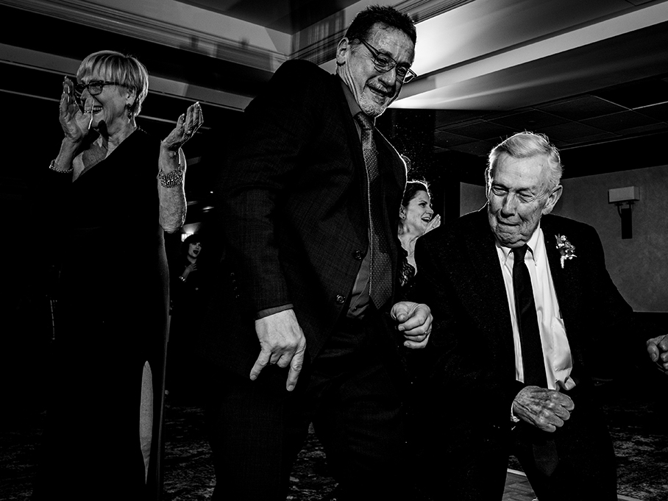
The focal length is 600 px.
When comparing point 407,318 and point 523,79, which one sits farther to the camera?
point 523,79

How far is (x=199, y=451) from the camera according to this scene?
151 inches

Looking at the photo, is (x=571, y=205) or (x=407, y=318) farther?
(x=571, y=205)

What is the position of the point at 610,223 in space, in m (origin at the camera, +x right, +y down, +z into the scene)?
(4.37, -0.43, 9.46)

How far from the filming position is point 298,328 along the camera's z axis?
119 centimetres

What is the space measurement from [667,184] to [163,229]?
8.93 m

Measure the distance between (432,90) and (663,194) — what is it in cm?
446

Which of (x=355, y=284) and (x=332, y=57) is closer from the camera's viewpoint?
(x=355, y=284)

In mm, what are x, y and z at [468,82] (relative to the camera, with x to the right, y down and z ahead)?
(1429, -1784, 6399)

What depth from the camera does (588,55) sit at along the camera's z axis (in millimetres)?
5534

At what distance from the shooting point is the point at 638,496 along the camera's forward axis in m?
3.16

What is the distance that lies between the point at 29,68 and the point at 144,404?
18.9 feet

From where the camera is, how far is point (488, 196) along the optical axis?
200 cm

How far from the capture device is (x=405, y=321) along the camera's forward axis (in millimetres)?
1463

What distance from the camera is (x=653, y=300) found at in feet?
29.6

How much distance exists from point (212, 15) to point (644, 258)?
7078mm

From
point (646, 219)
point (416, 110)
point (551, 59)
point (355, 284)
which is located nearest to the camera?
point (355, 284)

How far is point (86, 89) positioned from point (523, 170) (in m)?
1.35

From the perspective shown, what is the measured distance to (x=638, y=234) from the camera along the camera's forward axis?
30.0 ft

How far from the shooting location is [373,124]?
5.14 ft

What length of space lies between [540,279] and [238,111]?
634 centimetres

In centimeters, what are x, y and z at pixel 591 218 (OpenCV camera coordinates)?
(414, -51, 968)

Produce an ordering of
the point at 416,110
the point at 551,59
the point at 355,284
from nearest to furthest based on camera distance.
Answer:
the point at 355,284 → the point at 551,59 → the point at 416,110
